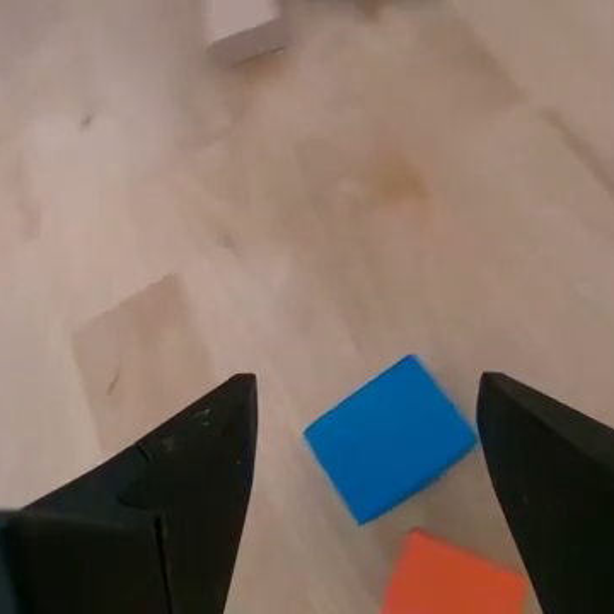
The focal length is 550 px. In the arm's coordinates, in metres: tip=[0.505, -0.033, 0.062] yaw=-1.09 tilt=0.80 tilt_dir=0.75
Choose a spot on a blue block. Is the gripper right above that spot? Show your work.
Blue block: at (391, 437)
Spot straight below the gripper: (392, 441)
Gap right in the picture ≈ 0.000 m
Gap up in the picture ≈ 0.001 m
Picture right, in the arm's axes = (cos(yaw), sin(yaw)) = (cos(-1.09), sin(-1.09)) = (0.462, -0.887)
Picture up, in the arm's axes = (-sin(yaw), cos(yaw)) = (0.887, 0.462)
Move = gap right × picture right + gap up × picture up = 0.000 × (0.462, -0.887) + 0.001 × (0.887, 0.462) = (0.001, 0.000) m
Goal = tip + move = (0.505, -0.033) + (0.001, 0.000) = (0.506, -0.033) m
Distance to move = √(0.001² + 0.000²) = 0.001 m
Lined up (within 0.02 m)? 0.001 < 0.02, so yes
